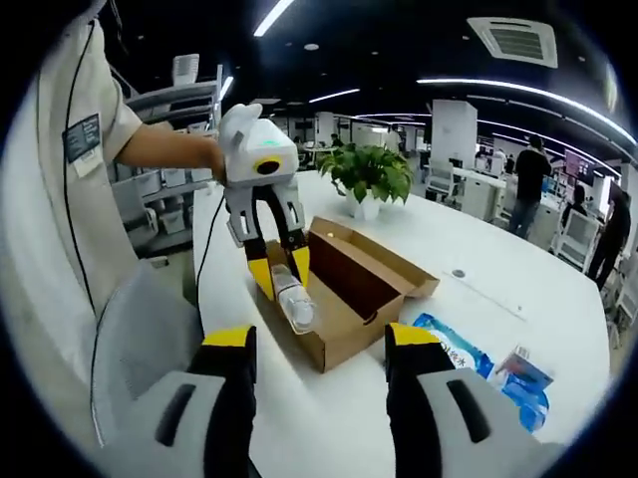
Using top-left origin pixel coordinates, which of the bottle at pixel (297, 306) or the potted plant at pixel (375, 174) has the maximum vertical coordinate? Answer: the bottle
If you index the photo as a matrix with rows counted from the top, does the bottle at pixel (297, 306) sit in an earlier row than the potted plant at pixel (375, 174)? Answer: no
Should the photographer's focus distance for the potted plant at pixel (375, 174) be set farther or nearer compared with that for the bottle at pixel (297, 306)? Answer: farther
